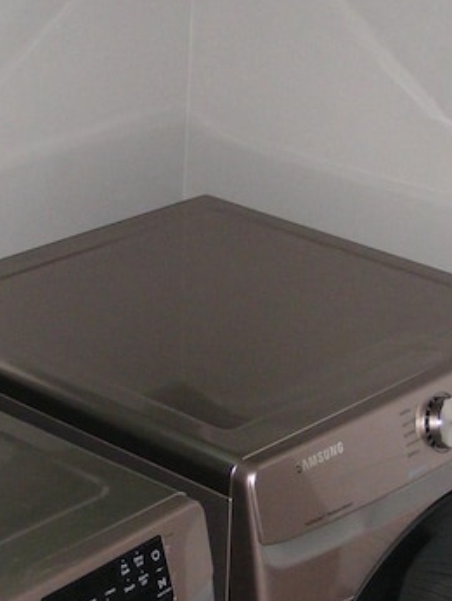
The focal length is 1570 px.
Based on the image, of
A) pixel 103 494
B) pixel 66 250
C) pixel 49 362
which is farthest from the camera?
pixel 66 250

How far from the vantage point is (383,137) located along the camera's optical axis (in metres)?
2.13

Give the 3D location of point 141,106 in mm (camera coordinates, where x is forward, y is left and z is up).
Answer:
(2225, 119, 273)

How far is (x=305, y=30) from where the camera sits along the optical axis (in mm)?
2165

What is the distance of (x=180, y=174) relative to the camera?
2349mm

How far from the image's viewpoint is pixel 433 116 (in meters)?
2.08

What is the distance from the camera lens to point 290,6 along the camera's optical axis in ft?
7.11

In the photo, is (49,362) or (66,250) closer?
(49,362)

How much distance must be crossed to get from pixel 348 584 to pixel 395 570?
0.26 feet

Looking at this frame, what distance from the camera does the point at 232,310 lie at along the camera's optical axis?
1881 millimetres

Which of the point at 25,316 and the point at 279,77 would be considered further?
the point at 279,77

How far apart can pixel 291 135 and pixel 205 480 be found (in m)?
0.80

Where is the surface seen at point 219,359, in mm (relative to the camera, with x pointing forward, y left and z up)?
(1752, 8, -66)

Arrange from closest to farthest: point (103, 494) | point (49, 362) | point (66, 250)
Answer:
point (103, 494) < point (49, 362) < point (66, 250)

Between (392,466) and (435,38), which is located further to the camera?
(435,38)

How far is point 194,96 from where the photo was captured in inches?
90.6

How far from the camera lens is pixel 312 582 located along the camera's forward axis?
1574mm

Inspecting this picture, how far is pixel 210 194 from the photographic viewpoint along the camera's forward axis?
2.30 meters

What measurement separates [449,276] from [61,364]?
0.56 m

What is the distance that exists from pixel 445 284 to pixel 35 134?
565mm

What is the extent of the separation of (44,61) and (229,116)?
35 cm

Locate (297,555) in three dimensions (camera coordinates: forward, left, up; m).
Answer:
(1.56, -0.07, -0.25)

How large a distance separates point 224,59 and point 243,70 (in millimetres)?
36
